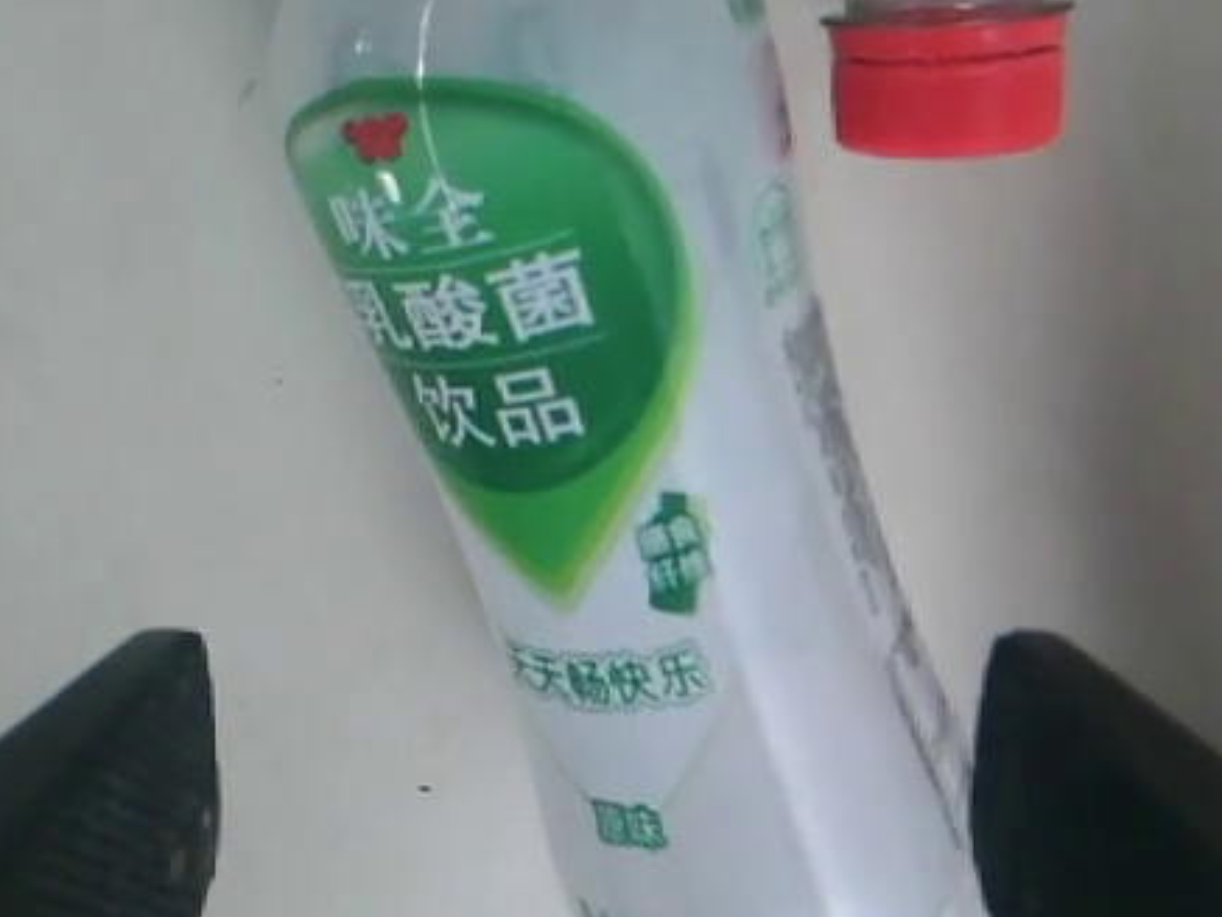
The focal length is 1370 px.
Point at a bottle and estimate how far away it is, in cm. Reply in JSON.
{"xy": [524, 79], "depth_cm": 14.9}
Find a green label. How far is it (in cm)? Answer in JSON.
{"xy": [499, 233], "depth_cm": 15.2}
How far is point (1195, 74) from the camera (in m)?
0.23
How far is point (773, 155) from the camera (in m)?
0.17
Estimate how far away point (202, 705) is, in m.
0.12
